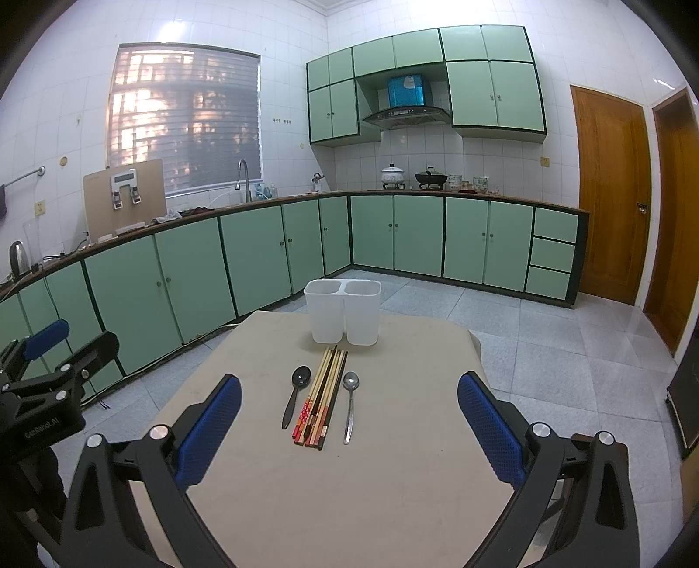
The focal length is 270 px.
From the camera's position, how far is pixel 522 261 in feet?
5.733

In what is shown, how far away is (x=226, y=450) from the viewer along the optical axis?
1.027 feet

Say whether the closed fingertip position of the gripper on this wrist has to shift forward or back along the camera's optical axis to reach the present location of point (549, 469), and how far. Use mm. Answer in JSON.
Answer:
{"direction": "back", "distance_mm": 81}

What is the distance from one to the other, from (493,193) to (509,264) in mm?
588

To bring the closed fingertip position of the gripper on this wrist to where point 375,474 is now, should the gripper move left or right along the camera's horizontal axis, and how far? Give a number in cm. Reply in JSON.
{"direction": "right", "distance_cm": 3.1}

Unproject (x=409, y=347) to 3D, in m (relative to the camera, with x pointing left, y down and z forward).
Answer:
(-0.124, 0.104, 0.540)

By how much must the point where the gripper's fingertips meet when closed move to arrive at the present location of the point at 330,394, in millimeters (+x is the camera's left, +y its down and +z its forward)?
(32, 124, 291)

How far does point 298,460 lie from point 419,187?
271.8cm

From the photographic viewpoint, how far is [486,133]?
1740mm

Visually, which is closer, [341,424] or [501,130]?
[341,424]

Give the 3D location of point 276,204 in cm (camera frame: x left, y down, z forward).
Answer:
(50.8, -64.7, 174.7)

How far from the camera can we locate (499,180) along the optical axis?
6.715 ft

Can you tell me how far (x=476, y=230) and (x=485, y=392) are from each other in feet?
6.909

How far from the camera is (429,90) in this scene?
77.27 inches

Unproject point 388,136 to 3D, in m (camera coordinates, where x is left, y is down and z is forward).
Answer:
(-0.420, -1.736, 2.492)

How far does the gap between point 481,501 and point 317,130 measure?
304.2 cm

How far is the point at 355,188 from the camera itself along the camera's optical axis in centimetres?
295.4

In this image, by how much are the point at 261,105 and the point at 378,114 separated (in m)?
1.100

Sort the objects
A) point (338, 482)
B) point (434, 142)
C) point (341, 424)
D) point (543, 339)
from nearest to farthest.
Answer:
point (338, 482), point (341, 424), point (543, 339), point (434, 142)

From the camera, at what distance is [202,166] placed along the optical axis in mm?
1690

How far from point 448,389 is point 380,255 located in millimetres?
2171

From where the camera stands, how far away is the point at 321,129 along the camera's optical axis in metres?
2.416

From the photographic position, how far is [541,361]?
1146mm

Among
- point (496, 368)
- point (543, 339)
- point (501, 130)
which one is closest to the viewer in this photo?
point (496, 368)

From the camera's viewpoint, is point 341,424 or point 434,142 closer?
point 341,424

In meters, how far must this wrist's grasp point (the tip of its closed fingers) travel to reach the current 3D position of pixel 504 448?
0.081

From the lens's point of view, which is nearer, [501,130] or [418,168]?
[501,130]
